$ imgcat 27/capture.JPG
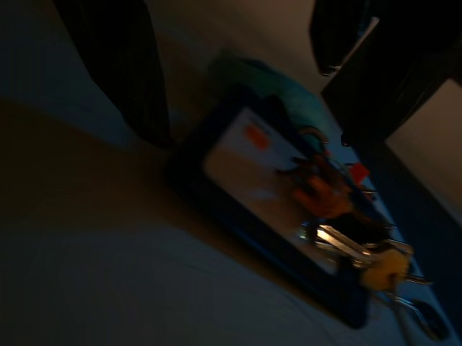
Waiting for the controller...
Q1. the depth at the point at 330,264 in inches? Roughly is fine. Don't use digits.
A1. five inches

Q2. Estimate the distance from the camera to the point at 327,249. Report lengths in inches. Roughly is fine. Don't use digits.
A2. five inches

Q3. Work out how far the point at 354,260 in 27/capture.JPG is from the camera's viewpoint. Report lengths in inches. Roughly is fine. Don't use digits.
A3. five inches

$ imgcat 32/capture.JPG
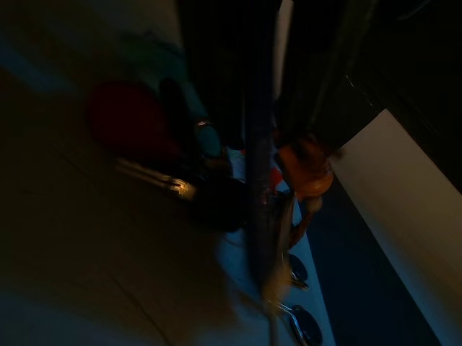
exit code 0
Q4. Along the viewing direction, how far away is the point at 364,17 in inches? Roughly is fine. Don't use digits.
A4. two inches

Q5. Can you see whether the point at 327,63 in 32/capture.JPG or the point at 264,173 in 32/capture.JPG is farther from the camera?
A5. the point at 264,173 in 32/capture.JPG

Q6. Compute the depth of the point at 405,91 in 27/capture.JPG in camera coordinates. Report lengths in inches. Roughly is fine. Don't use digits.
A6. three inches

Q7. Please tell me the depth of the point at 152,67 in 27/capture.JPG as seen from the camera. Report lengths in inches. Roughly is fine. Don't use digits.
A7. three inches

